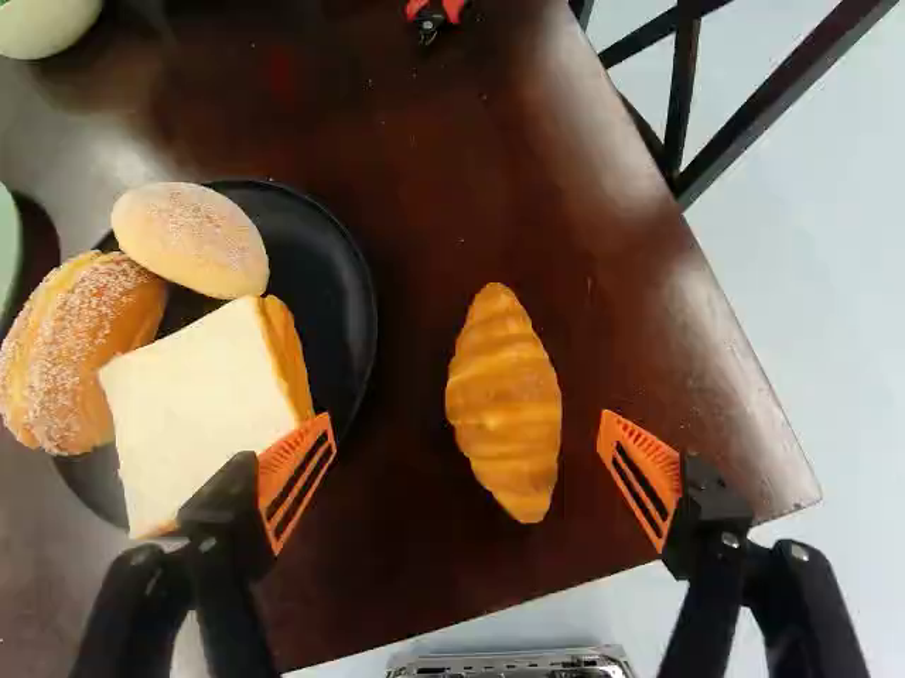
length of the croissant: 132 mm
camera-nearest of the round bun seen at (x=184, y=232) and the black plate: The round bun
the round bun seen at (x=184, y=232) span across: 65 mm
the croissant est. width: 65 mm
